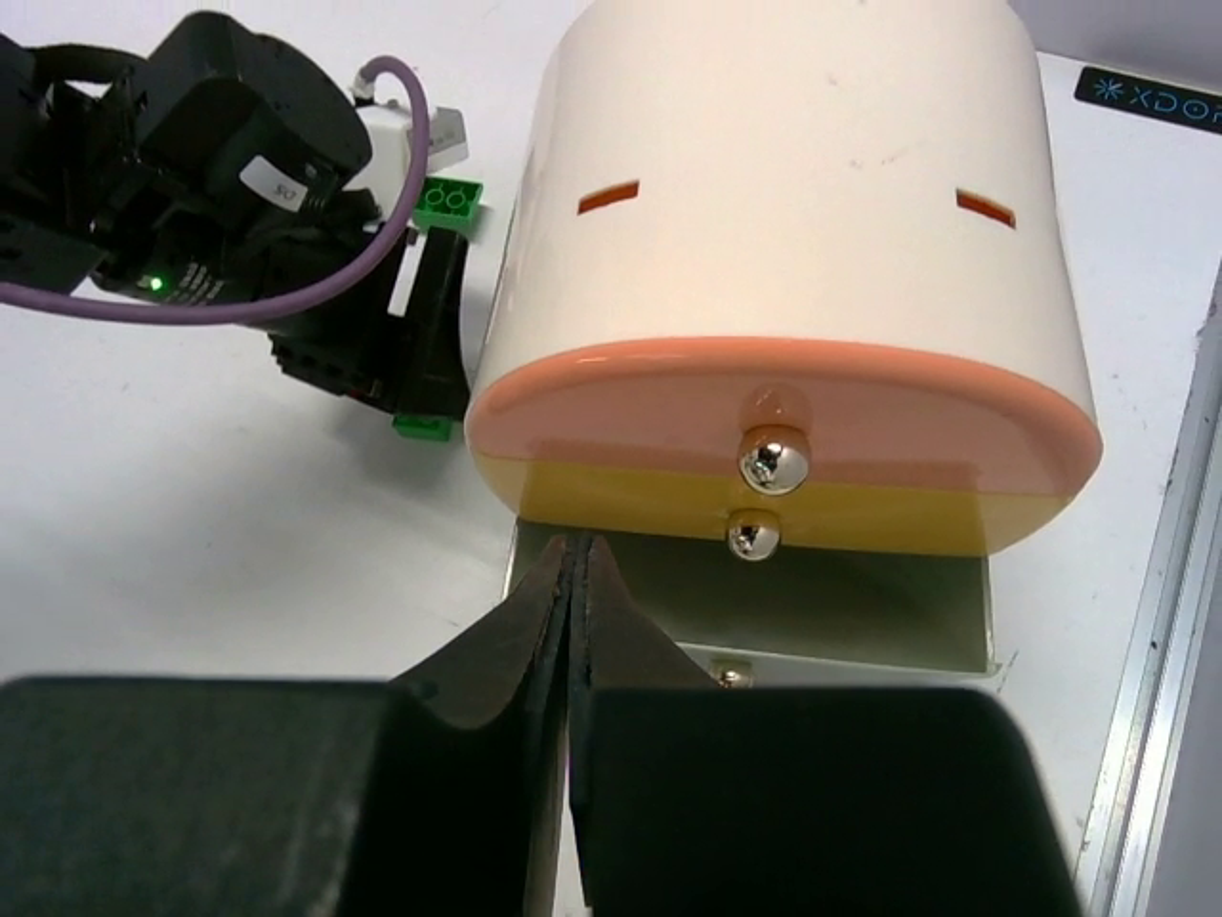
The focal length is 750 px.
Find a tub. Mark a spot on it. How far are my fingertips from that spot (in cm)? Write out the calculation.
Where the fingertips would meet: pixel (579, 553), depth ~ 14.9 cm
Tub: pixel (764, 211), depth ~ 21.6 cm
Forward = object depth - fingertip depth = 21.6 - 14.9 = 6.7 cm
Right of the fingertips ~ 5.1 cm
Down from the fingertips ~ -9.2 cm
Straight-line distance = sqrt(forward**2 + right**2 + down**2) = sqrt(6.7**2 + 5.1**2 + (-9.2)**2) = 12.5 cm
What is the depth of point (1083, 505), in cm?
42.4
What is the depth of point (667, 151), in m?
0.232
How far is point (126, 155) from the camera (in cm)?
25.9
